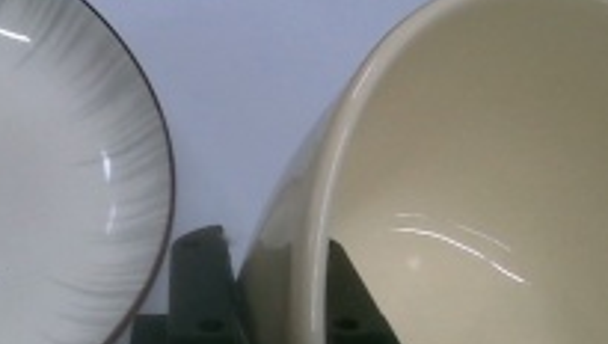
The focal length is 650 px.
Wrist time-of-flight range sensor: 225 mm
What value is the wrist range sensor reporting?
The wrist range sensor is reporting 225 mm.
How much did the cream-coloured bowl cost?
The photo can't show what the bowl cost, so I can't tell.
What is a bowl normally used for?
Holding food or liquids
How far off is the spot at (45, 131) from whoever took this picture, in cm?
21.4 centimetres
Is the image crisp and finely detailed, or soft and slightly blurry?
Soft and slightly blurry
